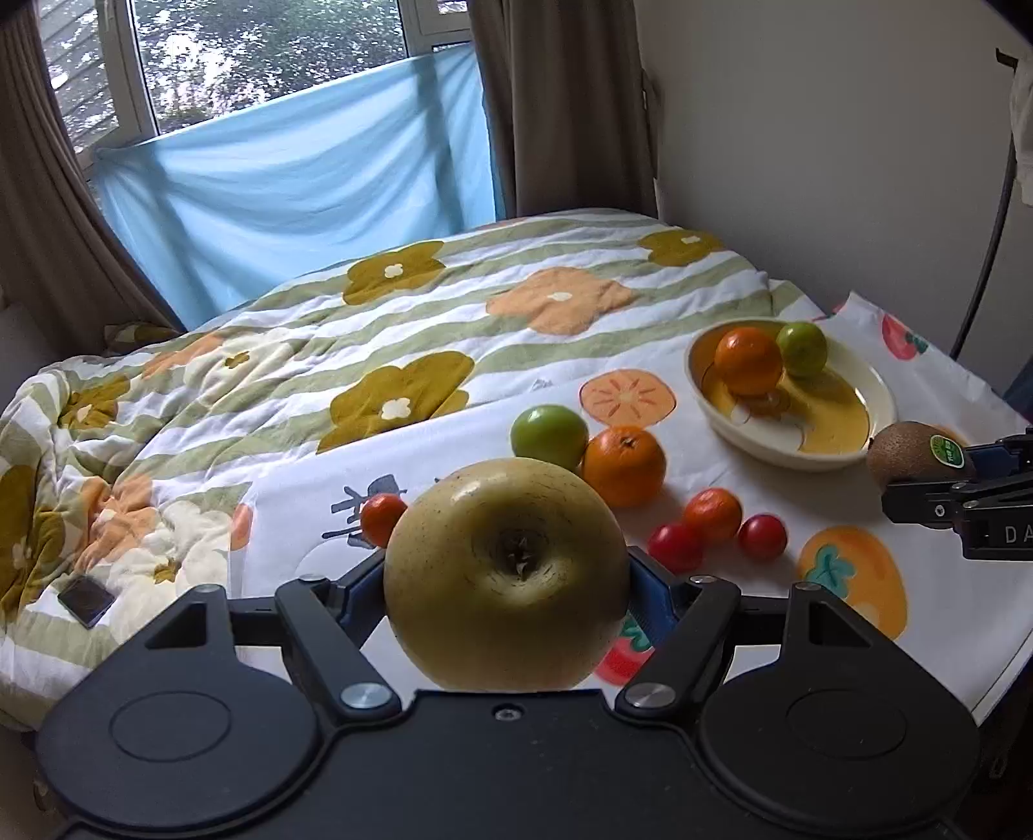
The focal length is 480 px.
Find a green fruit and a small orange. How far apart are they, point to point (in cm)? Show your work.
Green fruit: at (547, 433), depth ≈ 33.0 cm
Small orange: at (625, 462), depth ≈ 30.6 cm
Offset across the image ≈ 5.3 cm
Depth offset = 33.0 - 30.6 = 2.4 cm
Straight-line distance = √(offset across the image² + depth offset²) = √(5.3² + 2.4²) = 5.8 cm
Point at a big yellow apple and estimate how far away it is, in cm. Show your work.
Position in the image: (507, 572)
Edges: (384, 574), (629, 574)
Apparent span = 629 - 384 = 245 px
Actual span ≈ 6.1 cm
Distance from the camera = focal length · actual span / apparent span = 480 · 6.1 / 245 = 12.0 cm
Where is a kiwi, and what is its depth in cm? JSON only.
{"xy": [902, 450], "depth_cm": 16.5}
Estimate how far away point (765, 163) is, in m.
0.930
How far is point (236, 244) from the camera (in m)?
1.305
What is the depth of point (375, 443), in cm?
41.7
